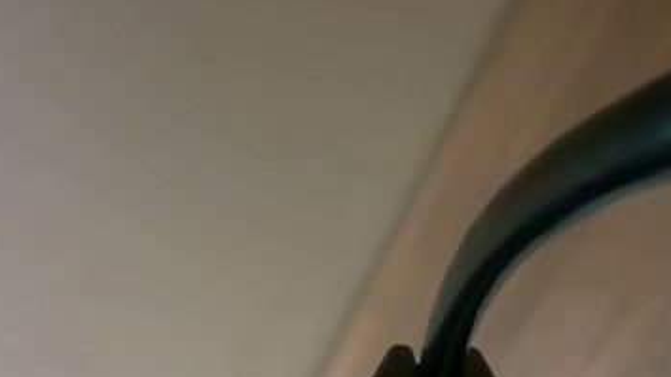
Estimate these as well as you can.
> From the camera's point of view, is the point at (x=656, y=353) or the point at (x=18, y=268) farther away?
A) the point at (x=18, y=268)
B) the point at (x=656, y=353)
A
